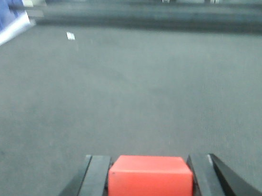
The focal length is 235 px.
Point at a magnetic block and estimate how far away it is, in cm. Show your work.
Pixel: (150, 192)
Edge pixels: (108, 191), (192, 191)
Span in the image = 192 - 108 = 84 px
Physical span ≈ 3.4 cm
Depth = focal length × physical span / span in the image = 235 × 3.4 / 84 = 9.5 cm
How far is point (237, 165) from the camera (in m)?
0.445
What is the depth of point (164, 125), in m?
0.541
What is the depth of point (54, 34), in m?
1.014
